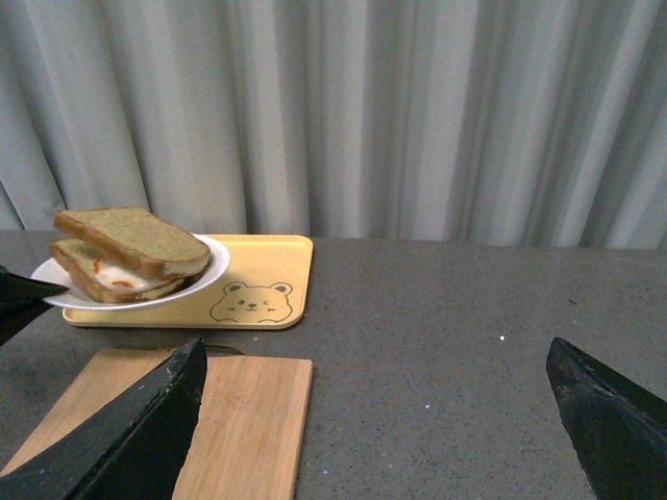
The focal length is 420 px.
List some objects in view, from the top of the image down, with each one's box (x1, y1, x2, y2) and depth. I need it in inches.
- gray curtain: [0, 0, 667, 248]; 25.5 in
- sandwich: [50, 207, 211, 304]; 15.8 in
- yellow bear tray: [63, 235, 313, 329]; 23.1 in
- wooden cutting board: [0, 350, 313, 500]; 14.3 in

